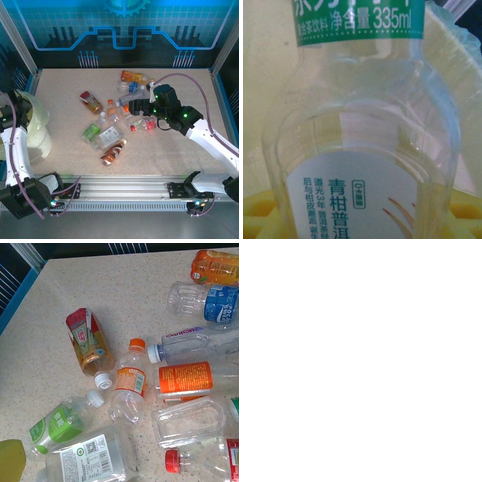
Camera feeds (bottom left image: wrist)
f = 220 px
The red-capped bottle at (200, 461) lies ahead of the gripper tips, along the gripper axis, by 15 cm.
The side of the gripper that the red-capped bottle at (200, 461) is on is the right.
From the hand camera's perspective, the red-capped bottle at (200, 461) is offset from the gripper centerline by 18 cm down.
